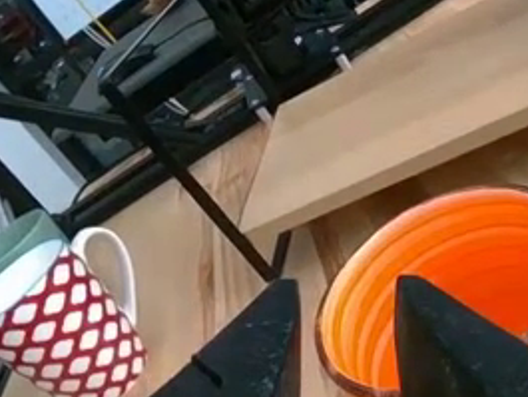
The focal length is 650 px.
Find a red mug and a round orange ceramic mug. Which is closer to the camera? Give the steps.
Red mug: at (46, 318), depth ≈ 41.0 cm
Round orange ceramic mug: at (485, 240), depth ≈ 23.0 cm
Depths: 23.0 < 41.0
Closer: round orange ceramic mug
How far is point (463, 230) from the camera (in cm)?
23.2
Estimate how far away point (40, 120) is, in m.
0.754
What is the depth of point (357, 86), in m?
0.531
